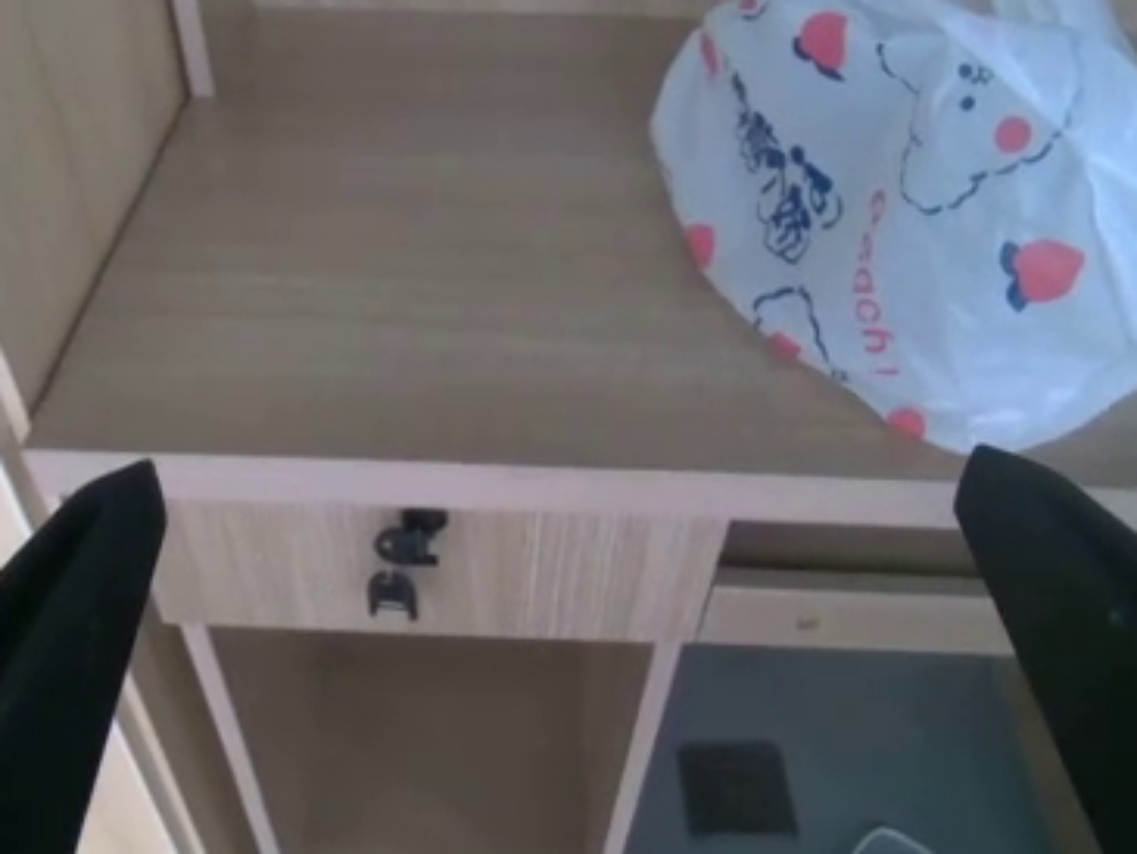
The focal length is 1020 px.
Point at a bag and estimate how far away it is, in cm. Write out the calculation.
Pixel: (960, 172)
Opposite edges: (837, 381), (1120, 37)
Span in pixels = sqrt((1120 - 837)**2 + (381 - 37)**2) = 445 px
Real span ~ 16.1 cm
Depth = focal length * real span / span in pixels = 1020 * 16.1 / 445 = 36.9 cm
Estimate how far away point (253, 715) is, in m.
0.724
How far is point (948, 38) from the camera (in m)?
0.359
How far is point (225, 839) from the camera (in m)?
0.834
